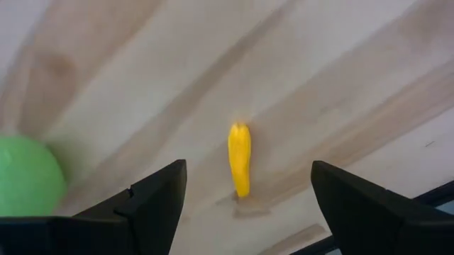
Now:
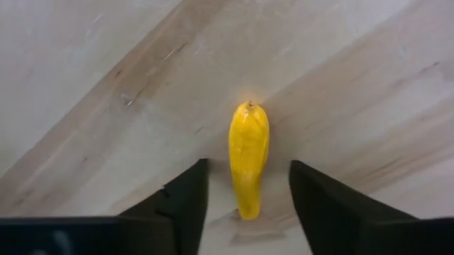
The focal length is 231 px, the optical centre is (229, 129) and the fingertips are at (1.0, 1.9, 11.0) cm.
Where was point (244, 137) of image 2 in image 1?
[236, 144]
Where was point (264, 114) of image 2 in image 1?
[247, 129]
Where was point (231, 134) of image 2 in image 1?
[229, 141]
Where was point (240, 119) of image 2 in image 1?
[233, 133]
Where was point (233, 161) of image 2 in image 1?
[231, 157]
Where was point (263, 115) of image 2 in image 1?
[246, 130]
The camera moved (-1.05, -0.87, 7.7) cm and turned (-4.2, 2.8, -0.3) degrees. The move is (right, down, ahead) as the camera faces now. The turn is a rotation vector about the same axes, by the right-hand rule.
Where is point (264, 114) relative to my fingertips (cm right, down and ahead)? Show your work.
Match in image 1: (247, 129)
Lens distortion: small
With the camera's turn undone = (247, 129) rotated by (4.2, -2.8, 0.3) degrees = (236, 112)
Disparity in x = 236 - 264 = -28 px
Pixels from centre = 236 - 229 = 7 px
Depth = (focal length * move right - pixels from centre * move ahead) / disparity = (231 * (-1.05) - 7 * 7.7) / (-28) = (-242.55 - 53.9) / (-28) = -296.45 / (-28) = 10.6 cm
Right of the camera = (x - centre x) * depth / focal length = (264 - 229) * 10.6 / 231 = 1.6 cm
Down from the camera = (y - centre y) * depth / focal length = (114 - 129) * 10.6 / 231 = -0.7 cm
From the fingertips = (right, down, depth) - fingertips = (1.6, -0.7, 10.6) - (1.0, 1.9, 11.0) = (0.6, -2.6, -0.4) cm
Between the fingers? no
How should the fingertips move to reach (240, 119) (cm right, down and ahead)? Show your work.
Match in image 1: (233, 133)
Lens distortion: small
With the camera's turn undone = (233, 133) rotated by (4.2, -2.8, 0.3) degrees = (222, 116)
Disparity in x = 222 - 240 = -18 px
Pixels from centre = 222 - 229 = -7 px
Depth = (focal length * move right - pixels from centre * move ahead) / disparity = (231 * (-1.05) - (-7) * 7.7) / (-18) = (-242.55 - (-53.9)) / (-18) = -188.65 / (-18) = 10.5 cm
Right of the camera = (x - centre x) * depth / focal length = (240 - 229) * 10.5 / 231 = 0.5 cm
Down from the camera = (y - centre y) * depth / focal length = (119 - 129) * 10.5 / 231 = -0.5 cm
From the fingertips = (right, down, depth) - fingertips = (0.5, -0.5, 10.5) - (1.0, 1.9, 11.0) = (-0.5, -2.4, -0.5) cm
Between the fingers? no
